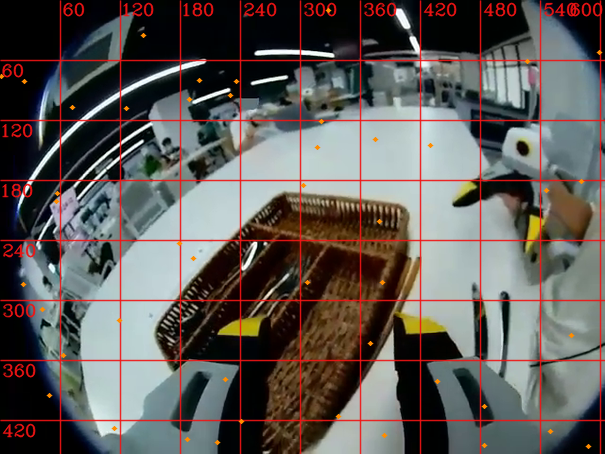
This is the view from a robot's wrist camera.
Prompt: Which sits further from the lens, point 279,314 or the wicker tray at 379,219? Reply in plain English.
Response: Of the wicker tray at 379,219 and point 279,314, the one sitting further away is the wicker tray at 379,219.

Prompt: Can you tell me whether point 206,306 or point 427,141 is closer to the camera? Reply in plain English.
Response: Between point 206,306 and point 427,141, the one that comes first in depth is point 206,306.

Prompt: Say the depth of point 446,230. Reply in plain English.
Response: Seen from the camera, point 446,230 lies at a depth of 282mm.

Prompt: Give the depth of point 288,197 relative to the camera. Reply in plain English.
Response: Point 288,197 has a depth from the camera of 382mm.

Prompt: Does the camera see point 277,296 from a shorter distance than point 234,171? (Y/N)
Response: Y

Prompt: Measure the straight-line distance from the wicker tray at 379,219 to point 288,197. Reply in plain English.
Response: The straight-line distance between the wicker tray at 379,219 and point 288,197 is 178mm.

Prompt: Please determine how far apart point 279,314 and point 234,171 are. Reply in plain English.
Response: Point 279,314 and point 234,171 are 796mm apart.

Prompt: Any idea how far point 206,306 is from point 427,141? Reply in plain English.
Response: Taking depth into account, point 206,306 and point 427,141 are 790mm apart.

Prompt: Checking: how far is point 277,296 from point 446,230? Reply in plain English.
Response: Going straight from point 277,296 to point 446,230 covers 278mm.

